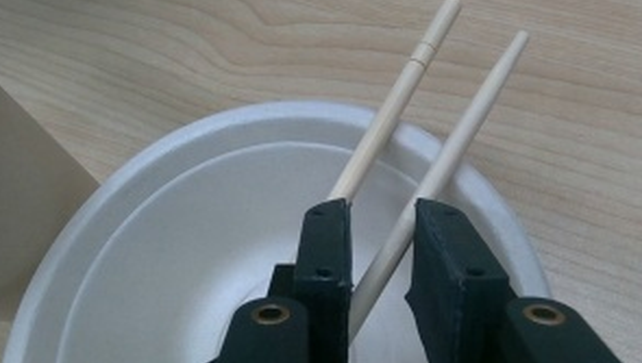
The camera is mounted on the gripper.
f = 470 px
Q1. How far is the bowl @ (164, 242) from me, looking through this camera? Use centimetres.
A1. 14.7 cm.

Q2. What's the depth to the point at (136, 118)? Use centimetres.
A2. 21.2 cm.

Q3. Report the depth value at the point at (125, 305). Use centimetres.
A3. 14.1 cm.

